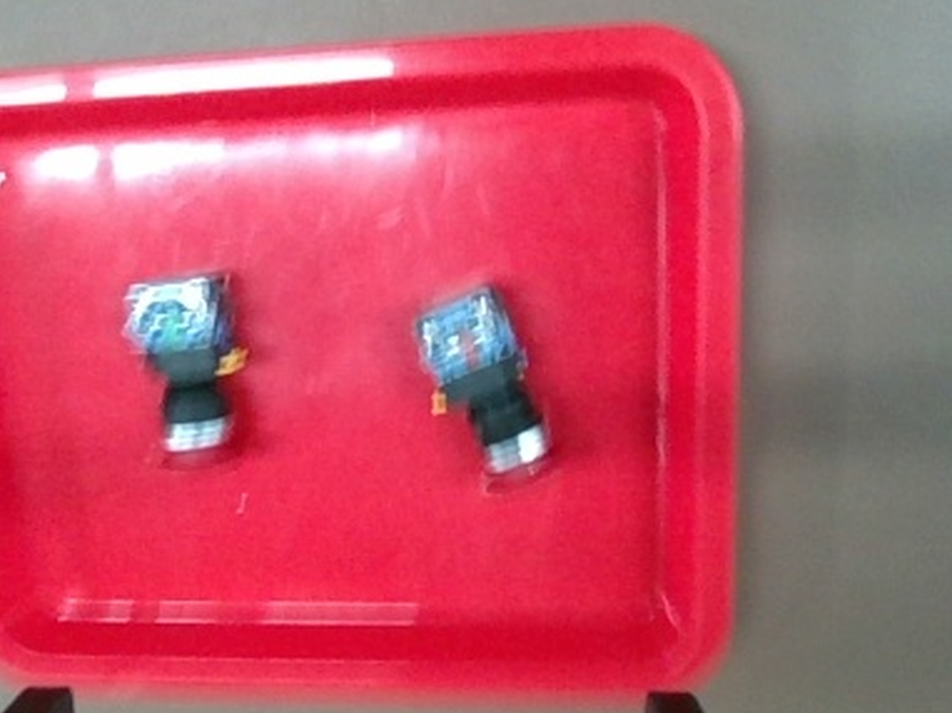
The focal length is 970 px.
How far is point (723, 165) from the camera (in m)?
0.344
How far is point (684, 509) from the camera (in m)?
0.388
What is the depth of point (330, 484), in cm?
42.3
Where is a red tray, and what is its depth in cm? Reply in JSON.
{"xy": [360, 185], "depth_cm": 38.8}
